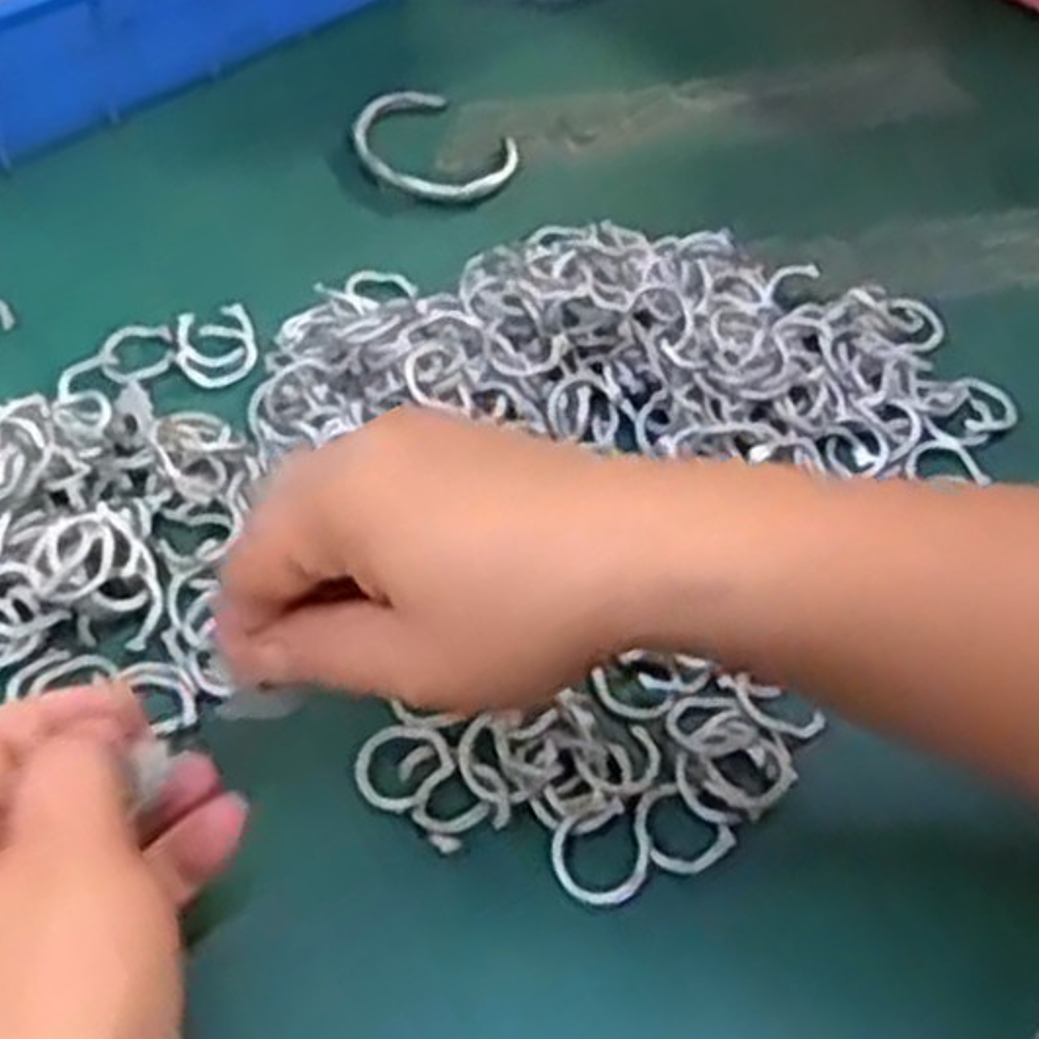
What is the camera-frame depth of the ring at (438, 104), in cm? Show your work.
Opposite edges: (360, 110), (499, 193)
Actual size across the view: about 6.3 cm
Apparent size = sqrt((499 - 360)^2 + (193 - 110)^2) = 162 px
Focal length: about 1500 px
Depth = focal length * actual size / apparent size = 1500 * 6.3 / 162 = 58.3 cm
